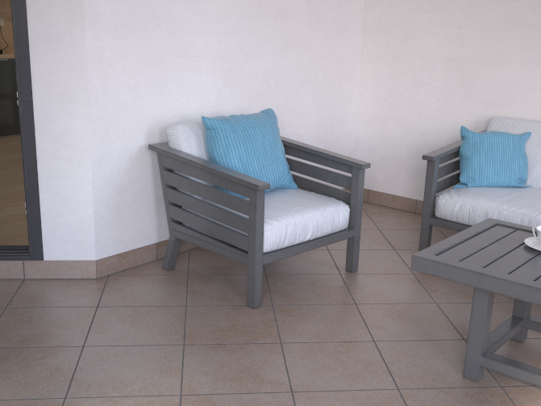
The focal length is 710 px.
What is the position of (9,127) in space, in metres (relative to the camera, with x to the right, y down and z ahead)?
(-2.80, -0.80, 7.83)

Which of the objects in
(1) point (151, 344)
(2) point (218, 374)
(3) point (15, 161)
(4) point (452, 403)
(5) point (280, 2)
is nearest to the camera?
(4) point (452, 403)

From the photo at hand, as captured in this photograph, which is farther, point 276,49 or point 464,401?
point 276,49

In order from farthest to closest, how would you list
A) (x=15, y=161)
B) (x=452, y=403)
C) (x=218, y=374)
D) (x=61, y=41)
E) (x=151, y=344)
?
1. (x=15, y=161)
2. (x=61, y=41)
3. (x=151, y=344)
4. (x=218, y=374)
5. (x=452, y=403)

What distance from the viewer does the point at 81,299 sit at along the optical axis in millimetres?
3351

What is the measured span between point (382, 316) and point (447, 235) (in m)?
1.43

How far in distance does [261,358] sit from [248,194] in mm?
756

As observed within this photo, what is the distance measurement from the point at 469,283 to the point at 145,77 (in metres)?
1.94

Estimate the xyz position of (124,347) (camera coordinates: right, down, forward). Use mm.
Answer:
(-589, 584, 2895)

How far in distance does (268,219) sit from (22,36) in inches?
53.9

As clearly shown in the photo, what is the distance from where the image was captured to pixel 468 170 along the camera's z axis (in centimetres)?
402

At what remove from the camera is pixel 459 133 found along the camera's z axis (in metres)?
4.67

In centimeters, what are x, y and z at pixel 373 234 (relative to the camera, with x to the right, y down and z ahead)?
(65, 20, 447)

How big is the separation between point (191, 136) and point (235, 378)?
1.40 metres

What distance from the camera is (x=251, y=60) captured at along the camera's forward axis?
4.18 metres

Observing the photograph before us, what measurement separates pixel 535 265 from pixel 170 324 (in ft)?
5.05

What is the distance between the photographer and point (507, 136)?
4073mm

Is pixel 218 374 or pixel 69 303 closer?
pixel 218 374

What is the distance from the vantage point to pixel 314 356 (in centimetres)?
286

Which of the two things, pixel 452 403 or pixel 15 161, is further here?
pixel 15 161

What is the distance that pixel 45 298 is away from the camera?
11.0ft

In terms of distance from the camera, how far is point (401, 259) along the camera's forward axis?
13.2 ft

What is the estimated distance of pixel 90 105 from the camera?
339cm
